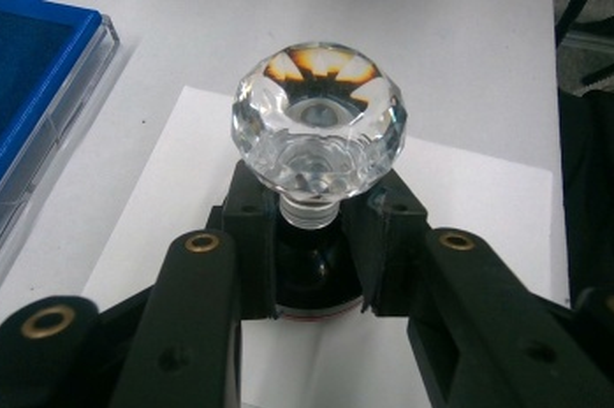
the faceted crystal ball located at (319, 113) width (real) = 35 mm.
